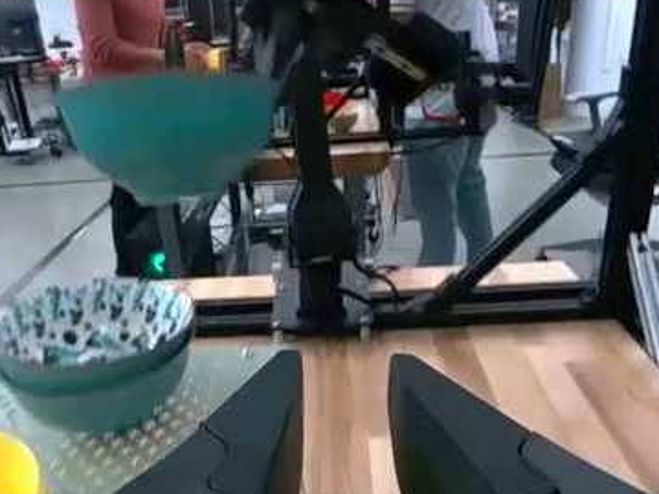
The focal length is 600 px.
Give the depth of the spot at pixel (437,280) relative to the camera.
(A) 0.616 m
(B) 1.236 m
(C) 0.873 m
C
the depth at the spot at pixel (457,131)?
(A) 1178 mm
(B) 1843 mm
B
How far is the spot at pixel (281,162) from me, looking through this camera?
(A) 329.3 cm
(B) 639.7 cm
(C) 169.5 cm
C
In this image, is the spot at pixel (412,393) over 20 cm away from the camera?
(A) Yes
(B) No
B
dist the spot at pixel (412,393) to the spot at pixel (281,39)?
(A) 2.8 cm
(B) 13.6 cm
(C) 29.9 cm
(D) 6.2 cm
C
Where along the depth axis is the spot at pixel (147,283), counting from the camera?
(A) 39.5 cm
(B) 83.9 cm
A
